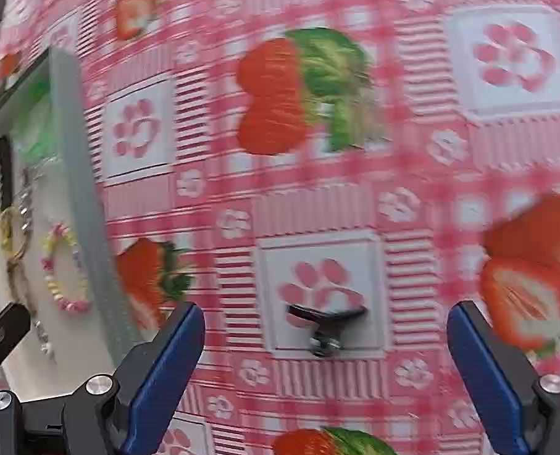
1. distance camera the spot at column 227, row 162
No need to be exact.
23 centimetres.
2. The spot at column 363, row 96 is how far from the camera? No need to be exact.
20 centimetres.
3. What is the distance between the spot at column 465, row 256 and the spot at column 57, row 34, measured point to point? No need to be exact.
42 centimetres.
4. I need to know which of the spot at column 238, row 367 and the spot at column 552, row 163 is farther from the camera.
The spot at column 238, row 367.
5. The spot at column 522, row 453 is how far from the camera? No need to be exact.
6 centimetres.
